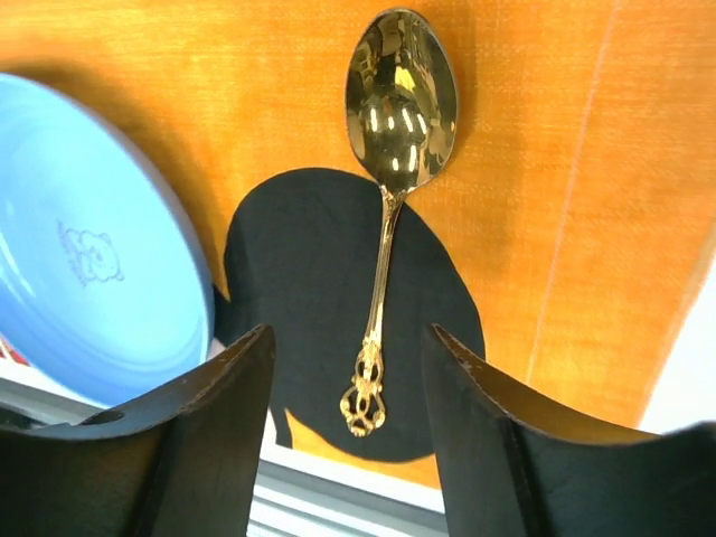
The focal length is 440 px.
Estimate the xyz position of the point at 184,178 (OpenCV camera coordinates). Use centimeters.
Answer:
(-8.5, -4.6, 21.4)

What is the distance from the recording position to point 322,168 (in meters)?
0.187

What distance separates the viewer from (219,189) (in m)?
0.210

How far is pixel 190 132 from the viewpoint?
202 millimetres

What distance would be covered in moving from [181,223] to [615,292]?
0.185m

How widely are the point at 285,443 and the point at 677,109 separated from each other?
255mm

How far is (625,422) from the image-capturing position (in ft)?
0.618

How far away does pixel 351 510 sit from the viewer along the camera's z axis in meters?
0.284

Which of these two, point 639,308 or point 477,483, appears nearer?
point 477,483

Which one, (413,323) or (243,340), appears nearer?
(243,340)

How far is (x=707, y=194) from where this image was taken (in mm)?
143

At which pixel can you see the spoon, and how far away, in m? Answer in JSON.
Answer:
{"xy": [385, 241], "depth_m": 0.190}

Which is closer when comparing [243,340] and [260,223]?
[243,340]

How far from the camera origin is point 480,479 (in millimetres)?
84

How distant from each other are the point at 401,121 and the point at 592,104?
0.063 m

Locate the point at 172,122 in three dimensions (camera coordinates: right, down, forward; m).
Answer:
(-0.086, -0.070, 0.203)

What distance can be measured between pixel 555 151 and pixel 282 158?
0.110 meters

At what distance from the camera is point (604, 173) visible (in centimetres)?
15.1
